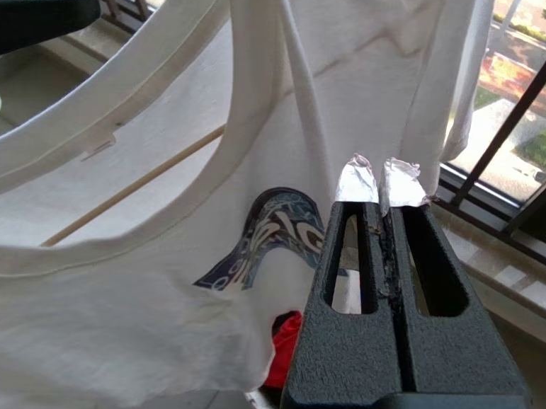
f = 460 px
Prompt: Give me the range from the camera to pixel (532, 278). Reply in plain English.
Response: Roughly 85.5 cm.

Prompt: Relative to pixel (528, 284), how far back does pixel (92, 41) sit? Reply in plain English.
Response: By about 28.6 cm.

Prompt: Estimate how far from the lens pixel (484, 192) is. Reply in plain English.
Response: It's about 83.1 cm away.

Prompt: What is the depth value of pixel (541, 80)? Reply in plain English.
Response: Somewhere near 54.2 cm.

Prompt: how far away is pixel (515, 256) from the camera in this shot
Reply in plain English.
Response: That's 86.3 cm.

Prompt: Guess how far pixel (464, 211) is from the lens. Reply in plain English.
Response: I'd say 84.4 cm.

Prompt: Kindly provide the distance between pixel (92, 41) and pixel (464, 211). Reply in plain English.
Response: About 93.9 cm apart.

